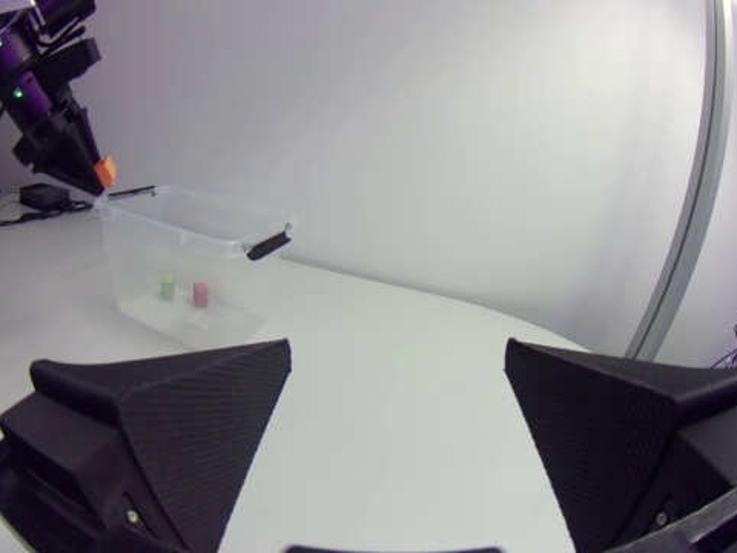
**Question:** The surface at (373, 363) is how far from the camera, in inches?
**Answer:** 20.1 inches

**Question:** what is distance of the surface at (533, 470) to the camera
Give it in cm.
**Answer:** 33.8 centimetres

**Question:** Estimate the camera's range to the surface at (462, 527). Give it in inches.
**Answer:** 10.4 inches

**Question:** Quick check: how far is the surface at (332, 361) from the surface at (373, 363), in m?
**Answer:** 0.063 metres

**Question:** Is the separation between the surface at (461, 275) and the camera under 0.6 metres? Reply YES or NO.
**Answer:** NO

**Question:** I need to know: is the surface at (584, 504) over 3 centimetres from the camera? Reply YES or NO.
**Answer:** YES

